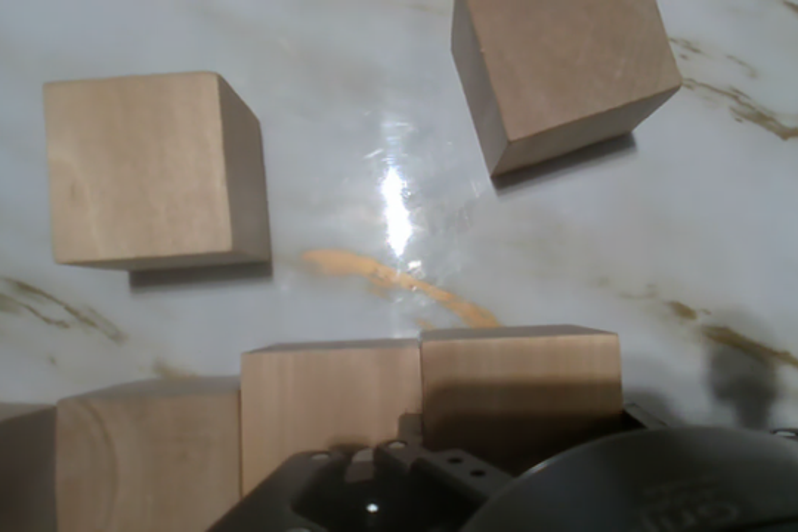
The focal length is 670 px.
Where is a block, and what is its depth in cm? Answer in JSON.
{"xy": [151, 135], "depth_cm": 22.0}
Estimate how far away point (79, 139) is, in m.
0.220
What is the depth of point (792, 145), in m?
0.274
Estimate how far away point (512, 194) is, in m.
0.275
